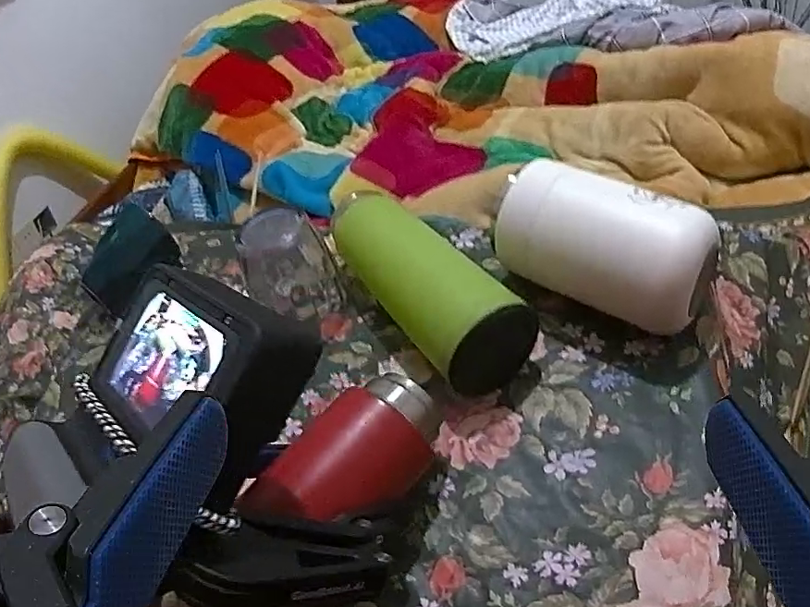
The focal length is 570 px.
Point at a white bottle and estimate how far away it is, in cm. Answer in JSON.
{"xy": [629, 251], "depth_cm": 32.1}
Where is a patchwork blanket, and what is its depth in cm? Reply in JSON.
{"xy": [316, 105], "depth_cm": 91.1}
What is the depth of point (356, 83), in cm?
99.6
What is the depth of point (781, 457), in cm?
8.6
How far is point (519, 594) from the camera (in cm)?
24.4
